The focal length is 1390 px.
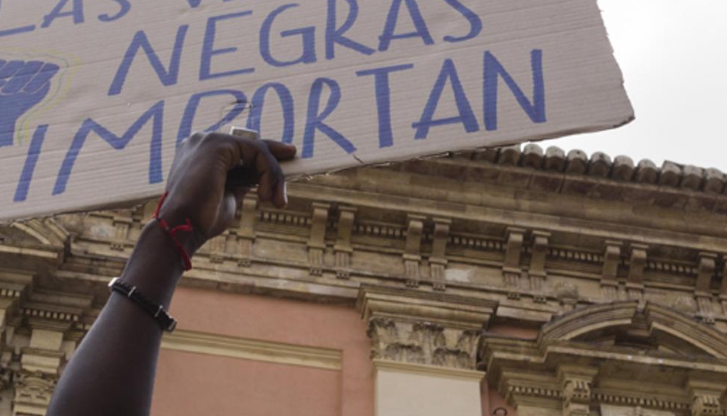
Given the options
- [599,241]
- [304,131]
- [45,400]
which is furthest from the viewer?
[599,241]

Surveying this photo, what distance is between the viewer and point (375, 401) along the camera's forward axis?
1038cm

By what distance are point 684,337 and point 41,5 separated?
28.9 ft

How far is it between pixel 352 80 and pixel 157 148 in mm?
428

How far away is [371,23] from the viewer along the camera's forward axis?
3053 mm

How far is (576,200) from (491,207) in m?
0.78

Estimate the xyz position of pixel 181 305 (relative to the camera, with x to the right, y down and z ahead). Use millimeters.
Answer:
(-1432, 768, 10916)

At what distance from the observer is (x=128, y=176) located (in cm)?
262

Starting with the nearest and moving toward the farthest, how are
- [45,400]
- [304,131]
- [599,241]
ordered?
[304,131] → [45,400] → [599,241]

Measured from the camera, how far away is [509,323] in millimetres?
11342

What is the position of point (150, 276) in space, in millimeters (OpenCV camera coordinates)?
(-284, 92, 1851)

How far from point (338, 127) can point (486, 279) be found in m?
9.08

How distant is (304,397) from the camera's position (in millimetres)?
10518

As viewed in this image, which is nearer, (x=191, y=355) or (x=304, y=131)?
(x=304, y=131)

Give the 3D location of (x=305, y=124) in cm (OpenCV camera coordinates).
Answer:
(-11, -16, 267)

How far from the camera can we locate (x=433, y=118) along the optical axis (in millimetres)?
2764

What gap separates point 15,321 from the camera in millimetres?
10293

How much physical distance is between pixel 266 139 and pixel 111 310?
0.78 m

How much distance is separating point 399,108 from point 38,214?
2.43ft

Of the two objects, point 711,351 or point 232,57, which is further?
point 711,351

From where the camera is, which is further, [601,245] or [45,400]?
[601,245]

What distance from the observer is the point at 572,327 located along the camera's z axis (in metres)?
11.0

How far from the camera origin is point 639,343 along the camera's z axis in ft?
37.2
